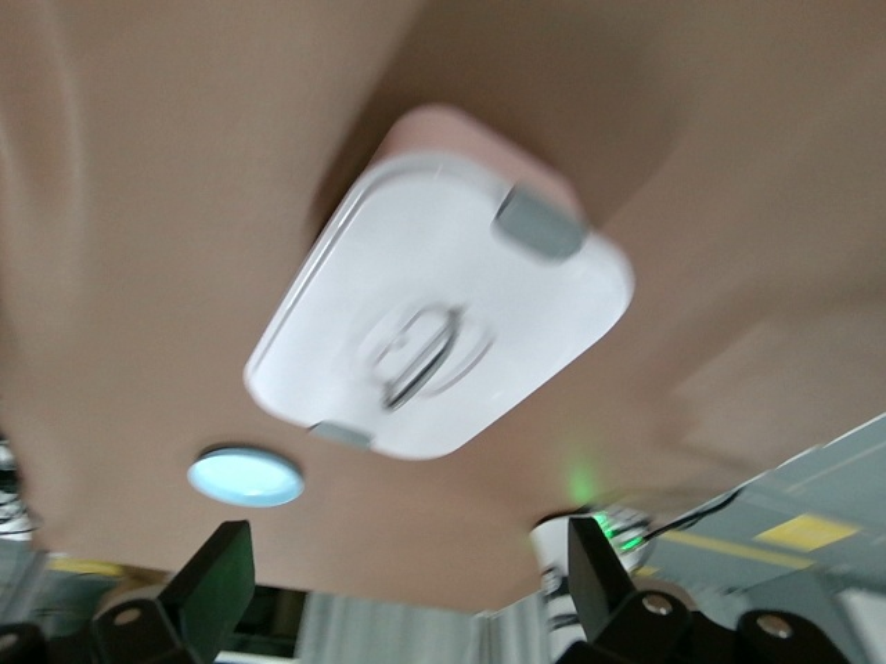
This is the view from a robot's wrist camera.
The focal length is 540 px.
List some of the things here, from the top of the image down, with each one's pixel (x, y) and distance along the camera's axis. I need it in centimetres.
pink box with white lid: [460, 271]; 39.6 cm
light blue round lid: [240, 476]; 92.1 cm

